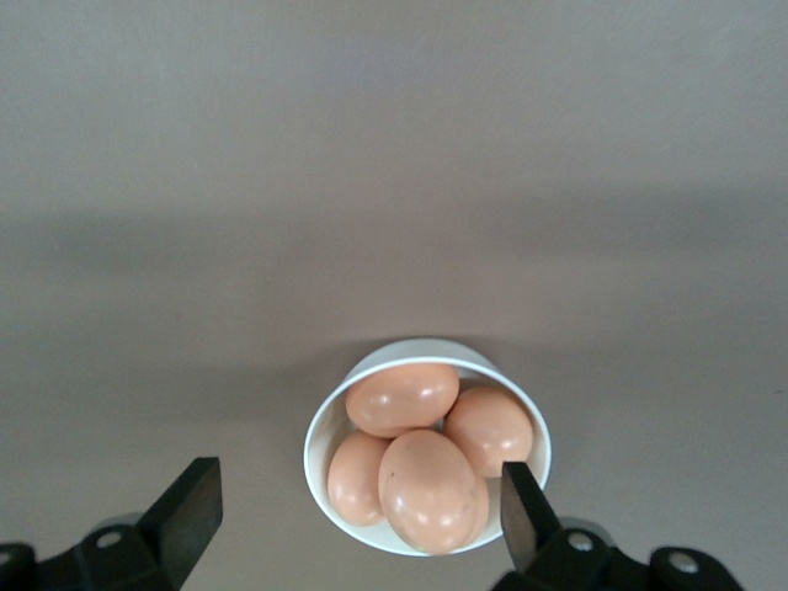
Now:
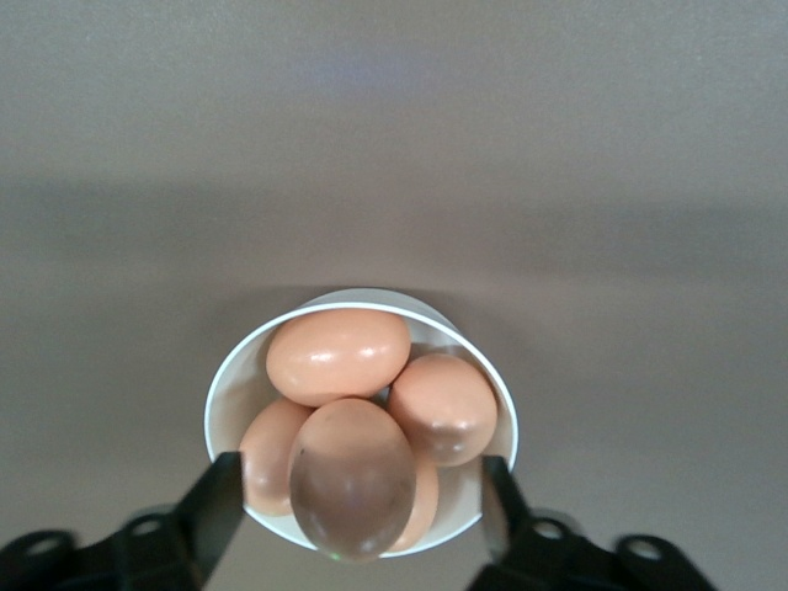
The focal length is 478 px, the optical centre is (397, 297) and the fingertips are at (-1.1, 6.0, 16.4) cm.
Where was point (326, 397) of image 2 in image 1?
[398, 429]
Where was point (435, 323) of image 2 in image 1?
[476, 366]
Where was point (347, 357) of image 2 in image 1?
[411, 398]
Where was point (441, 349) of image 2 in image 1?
[482, 383]
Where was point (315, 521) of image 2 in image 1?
[407, 526]
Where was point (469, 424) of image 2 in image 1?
[512, 443]
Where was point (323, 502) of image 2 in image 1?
[412, 512]
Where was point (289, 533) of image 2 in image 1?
[372, 539]
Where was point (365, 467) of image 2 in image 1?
[441, 484]
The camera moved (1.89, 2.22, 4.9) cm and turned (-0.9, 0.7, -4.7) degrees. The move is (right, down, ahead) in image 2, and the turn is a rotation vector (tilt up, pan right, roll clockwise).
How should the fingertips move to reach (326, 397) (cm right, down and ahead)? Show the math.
Match in image 1: (398, 429)
Lens distortion: small
Corrected for the turn = (398, 429) rotated by (0.9, -0.7, 4.7) degrees = (382, 420)
Parallax in x = 382 − 326 = 56 px
Pixels from centre = 382 − 397 = -15 px
Depth = (focal length × move right − pixels from centre × move ahead) / parallax = (478 × 1.89 − (-15) × 4.9) / 56 = (903.42 − (-73.5)) / 56 = 976.92 / 56 = 17.4 cm
Right of the camera = (x − centre x) × depth / focal length = (326 − 397) × 17.4 / 478 = -2.6 cm
Down from the camera = (y − centre y) × depth / focal length = (397 − 297) × 17.4 / 478 = 3.6 cm
Offset = (right, down, depth) − fingertips = (-2.6, 3.6, 17.4) − (-1.1, 6.0, 16.4) = (-1.5, -2.4, 1.0) cm
Between the fingers? no
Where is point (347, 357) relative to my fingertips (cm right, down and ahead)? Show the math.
Match in image 1: (411, 398)
Lens distortion: small
Corrected for the turn = (411, 398) rotated by (0.9, -0.7, 4.7) degrees = (397, 391)
Parallax in x = 397 − 347 = 50 px
Pixels from centre = 397 − 397 = 0 px
Depth = (focal length × move right − pixels from centre × move ahead) / parallax = (478 × 1.89 − 0 × 4.9) / 50 = (903.42 − 0) / 50 = 903.42 / 50 = 18.1 cm
Right of the camera = (x − centre x) × depth / focal length = (347 − 397) × 18.1 / 478 = -1.9 cm
Down from the camera = (y − centre y) × depth / focal length = (357 − 297) × 18.1 / 478 = 2.3 cm
Offset = (right, down, depth) − fingertips = (-1.9, 2.3, 18.1) − (-1.1, 6.0, 16.4) = (-0.8, -3.7, 1.7) cm
Between the fingers? no
